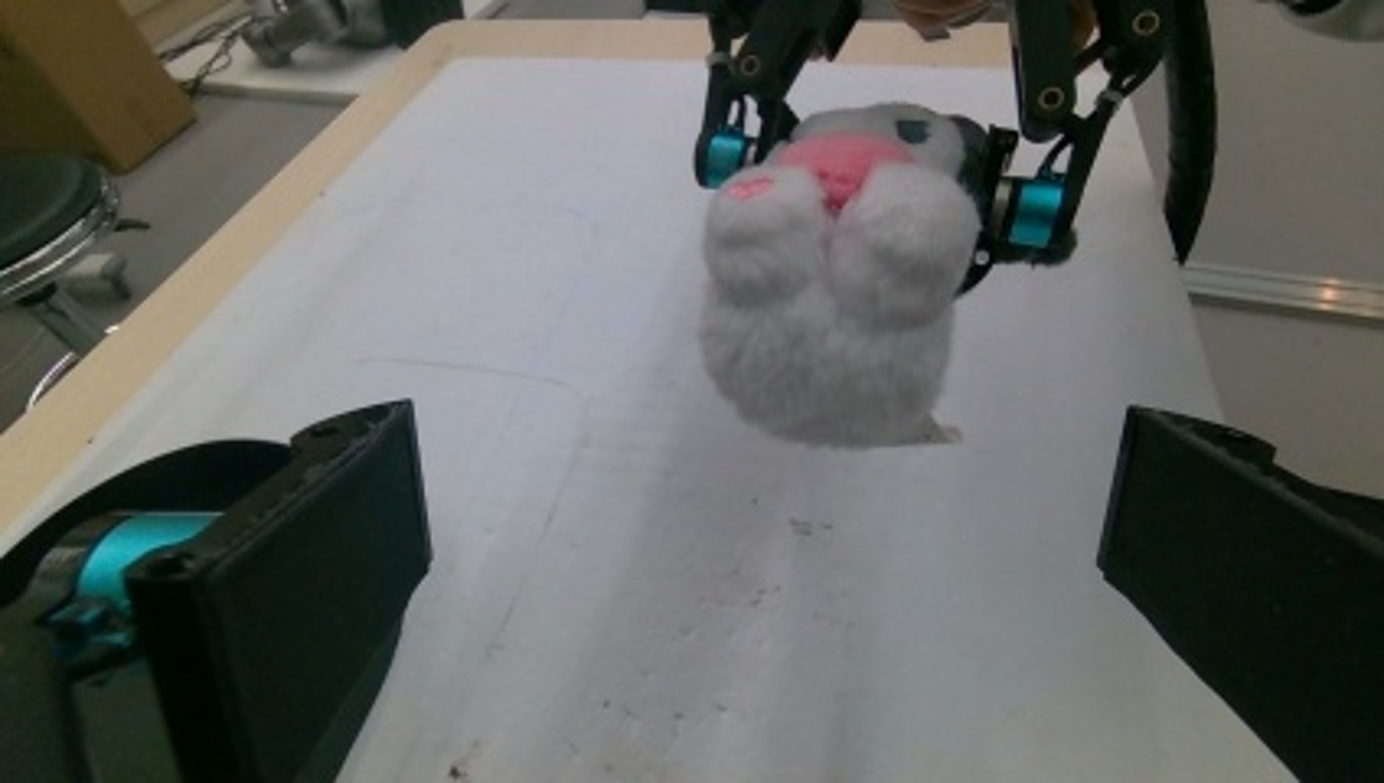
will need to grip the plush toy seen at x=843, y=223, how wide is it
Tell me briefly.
Side to side, the width of the plush toy seen at x=843, y=223 is about 1.7 in.
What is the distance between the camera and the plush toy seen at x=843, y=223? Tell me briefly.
The z-distance from the camera to the plush toy seen at x=843, y=223 is 4.6 in.
